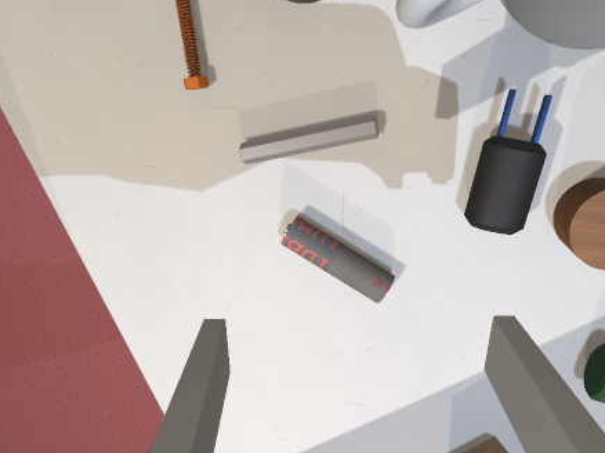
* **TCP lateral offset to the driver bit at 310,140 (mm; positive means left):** +11
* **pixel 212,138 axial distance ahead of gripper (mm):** 127
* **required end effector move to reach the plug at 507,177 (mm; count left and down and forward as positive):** (-62, -17, +83)
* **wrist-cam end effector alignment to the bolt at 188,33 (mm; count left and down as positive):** (+59, -63)
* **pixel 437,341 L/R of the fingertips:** right
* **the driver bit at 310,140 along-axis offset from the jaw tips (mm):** 111
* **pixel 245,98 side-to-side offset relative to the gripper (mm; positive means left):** +38
